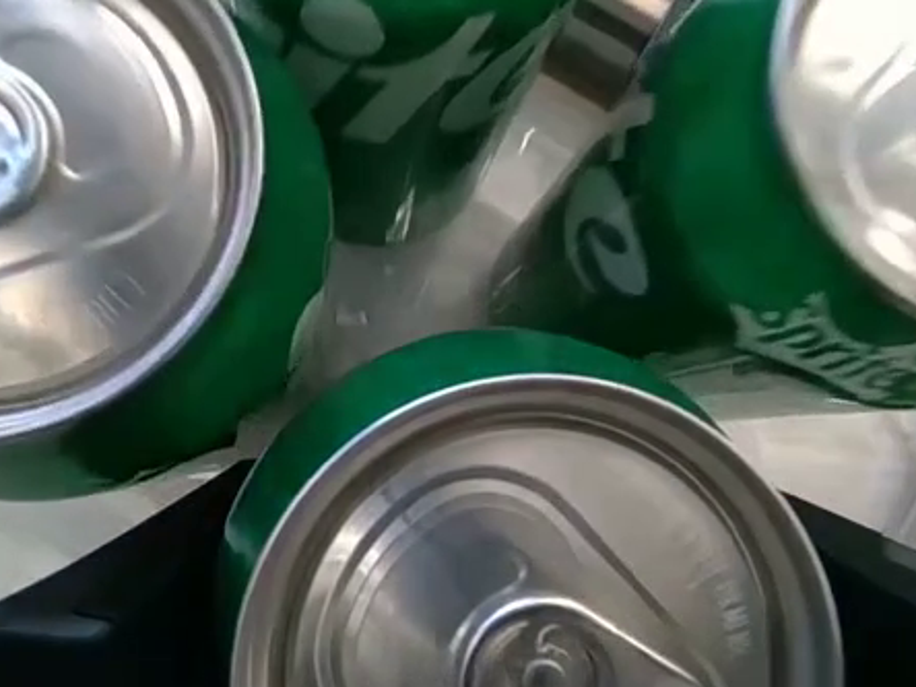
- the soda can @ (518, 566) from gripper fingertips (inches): 1.5
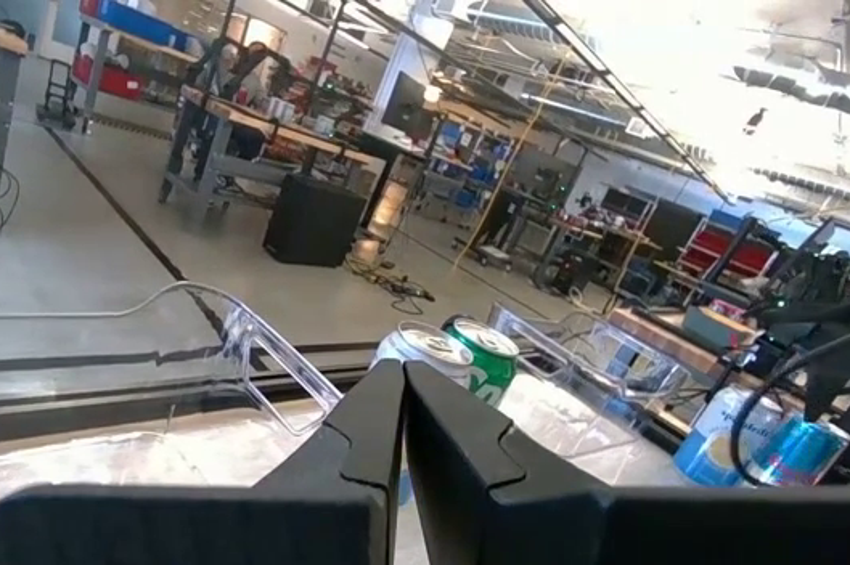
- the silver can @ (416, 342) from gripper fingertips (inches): 9.2
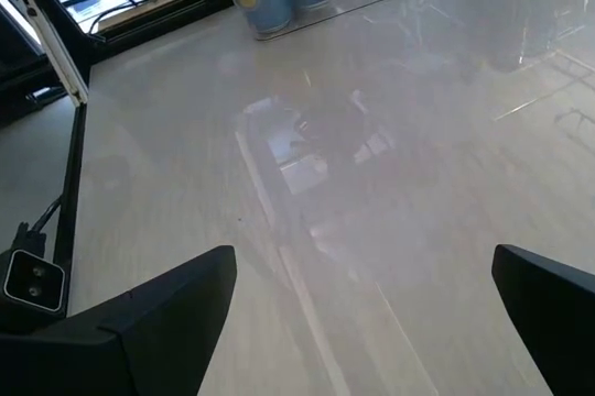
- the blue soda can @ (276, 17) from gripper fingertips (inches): 17.5
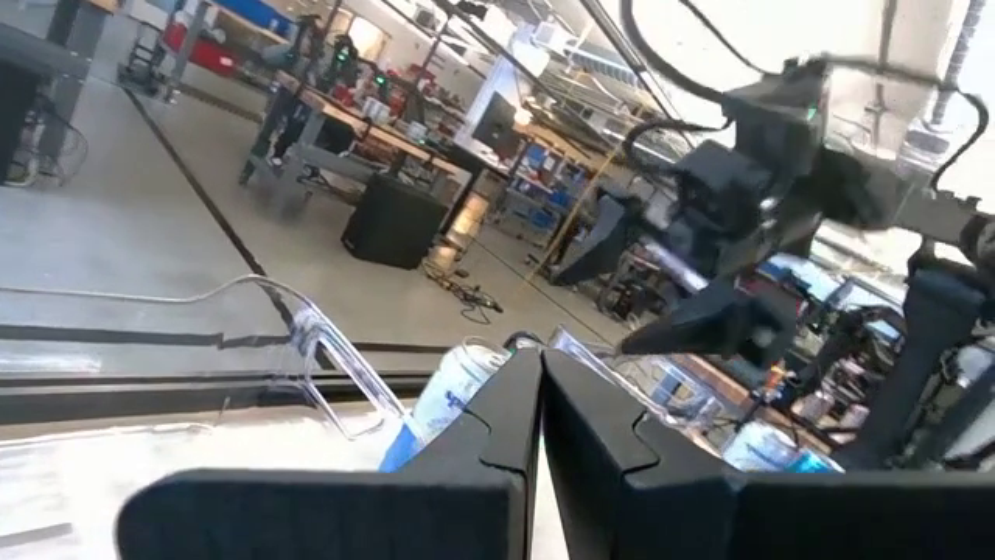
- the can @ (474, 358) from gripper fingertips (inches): 9.4
